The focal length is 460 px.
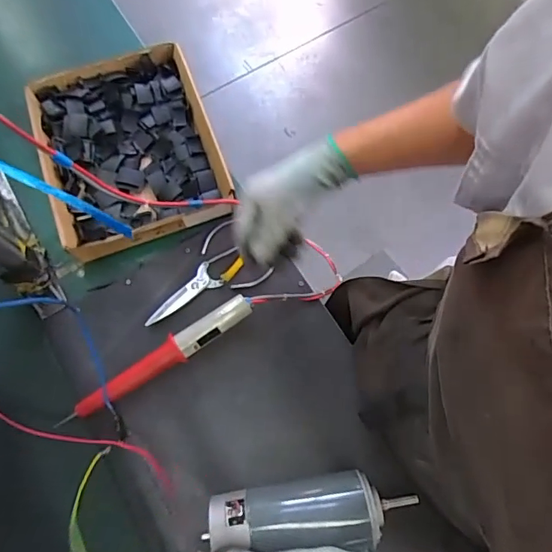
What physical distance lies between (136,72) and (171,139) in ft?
0.438

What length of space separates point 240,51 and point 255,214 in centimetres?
170.6

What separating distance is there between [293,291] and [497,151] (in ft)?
1.432

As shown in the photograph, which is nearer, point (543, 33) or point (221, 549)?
point (543, 33)

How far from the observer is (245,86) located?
1822mm

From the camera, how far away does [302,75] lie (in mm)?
1824

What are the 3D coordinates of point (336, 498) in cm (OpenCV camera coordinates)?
(6.9, 25.1, 51.9)

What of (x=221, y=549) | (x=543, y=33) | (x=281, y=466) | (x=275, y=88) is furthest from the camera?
(x=275, y=88)

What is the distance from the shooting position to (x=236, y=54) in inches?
75.92

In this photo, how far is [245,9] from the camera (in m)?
2.042

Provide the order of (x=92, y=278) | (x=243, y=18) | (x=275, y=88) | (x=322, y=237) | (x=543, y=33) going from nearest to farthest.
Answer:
(x=543, y=33) → (x=92, y=278) → (x=322, y=237) → (x=275, y=88) → (x=243, y=18)

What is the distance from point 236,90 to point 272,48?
12.01 inches

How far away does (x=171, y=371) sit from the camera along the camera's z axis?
1.965 feet

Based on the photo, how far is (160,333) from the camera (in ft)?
2.048

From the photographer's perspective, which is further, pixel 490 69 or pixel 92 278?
pixel 92 278

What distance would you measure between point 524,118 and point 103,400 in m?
0.551

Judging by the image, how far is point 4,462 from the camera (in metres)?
0.601

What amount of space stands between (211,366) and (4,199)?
0.423 meters

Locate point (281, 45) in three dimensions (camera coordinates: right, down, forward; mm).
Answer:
(22, -977, 1944)

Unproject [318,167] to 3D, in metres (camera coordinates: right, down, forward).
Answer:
(0.041, -0.105, 0.445)

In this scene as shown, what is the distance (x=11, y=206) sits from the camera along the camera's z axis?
2.314 feet

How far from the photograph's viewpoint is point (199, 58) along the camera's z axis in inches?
74.40
